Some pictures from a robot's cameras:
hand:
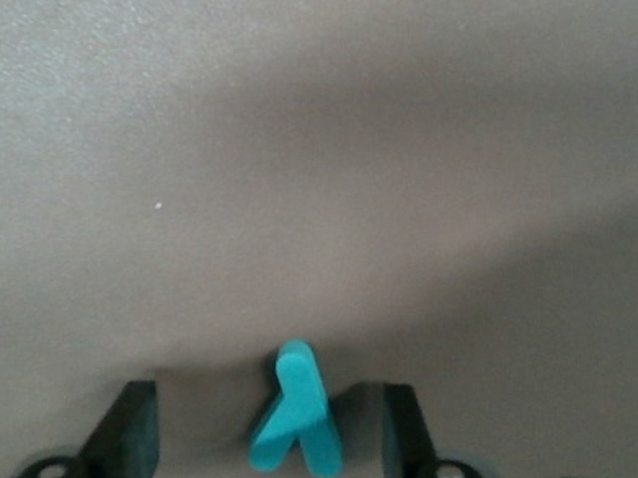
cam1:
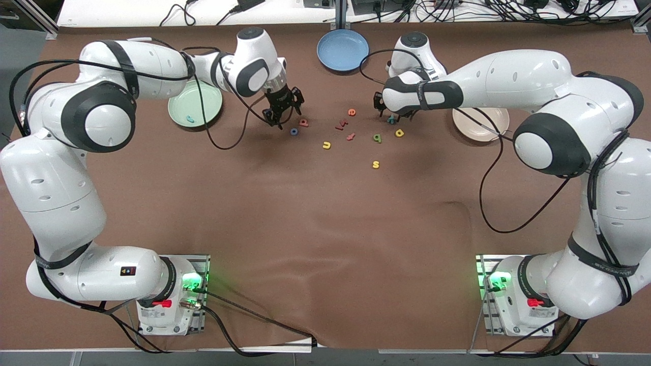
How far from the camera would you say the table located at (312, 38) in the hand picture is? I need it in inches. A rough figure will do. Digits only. 6
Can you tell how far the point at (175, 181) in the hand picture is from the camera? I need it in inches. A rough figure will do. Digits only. 6
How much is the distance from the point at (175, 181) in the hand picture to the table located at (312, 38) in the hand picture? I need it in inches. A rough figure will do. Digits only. 2
